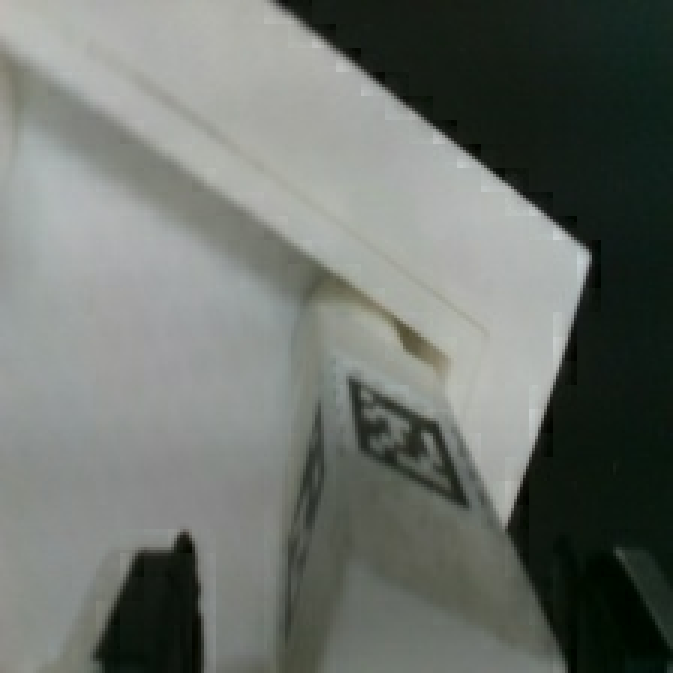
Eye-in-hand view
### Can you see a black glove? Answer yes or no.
No.

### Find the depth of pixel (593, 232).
14.7 cm.

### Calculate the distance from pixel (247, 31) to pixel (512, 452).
8.8 cm.

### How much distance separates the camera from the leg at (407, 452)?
8.2 cm.

